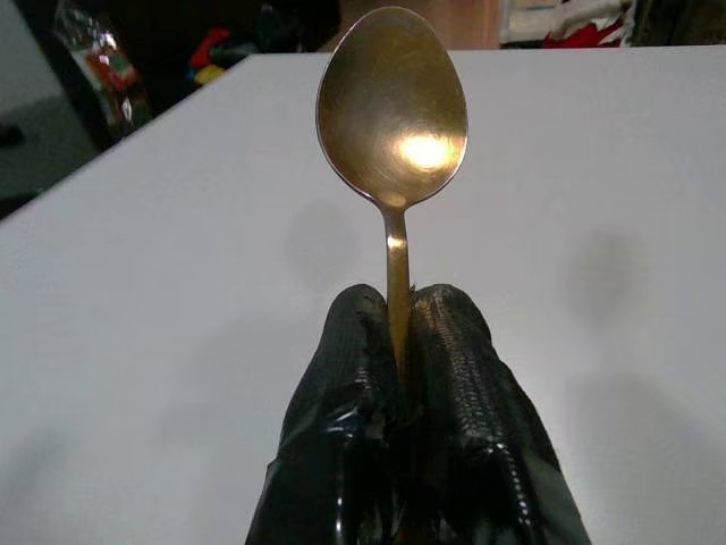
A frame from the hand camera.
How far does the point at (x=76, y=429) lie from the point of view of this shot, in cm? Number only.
18.3
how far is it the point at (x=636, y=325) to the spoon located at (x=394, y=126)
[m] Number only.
0.133
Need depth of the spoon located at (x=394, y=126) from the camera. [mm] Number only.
118
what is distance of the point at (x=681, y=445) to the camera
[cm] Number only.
14.3
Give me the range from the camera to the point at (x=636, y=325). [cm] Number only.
18.1
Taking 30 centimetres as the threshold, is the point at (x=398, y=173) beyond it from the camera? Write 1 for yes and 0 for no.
0
